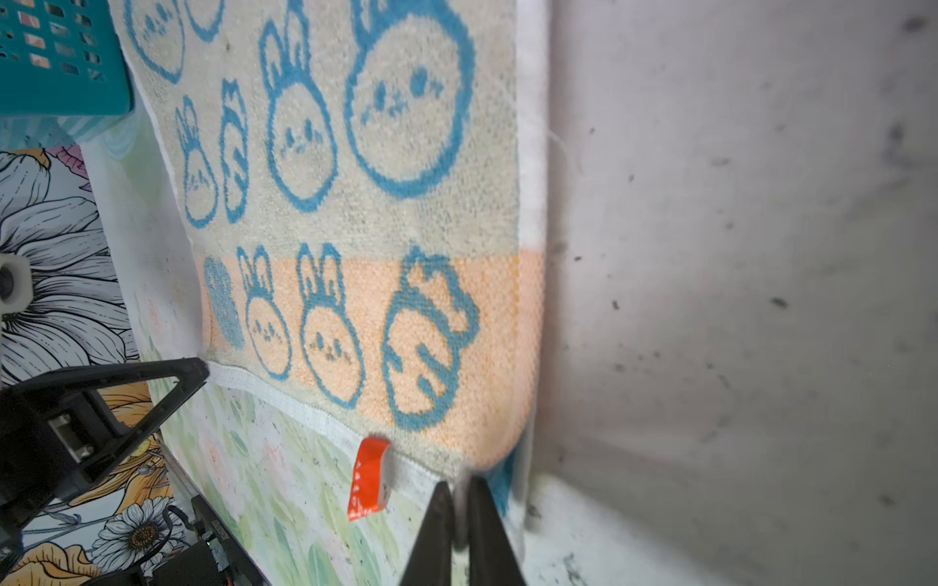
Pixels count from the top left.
left/right distance from the fingertips to the teal basket at (66,94)
In inches, please. Answer: Left 10.6 in
Alignment to the towel at (356,157), two components please: lateral and vertical. In inches, please. Answer: Left 1.3 in, then up 3.2 in
How far past the fingertips, in the pointing direction, is the teal basket at (66,94), in inches? Answer: 8.2 in
From the camera's perspective on the wrist, up or down to point at the teal basket at (66,94)? Answer: Up
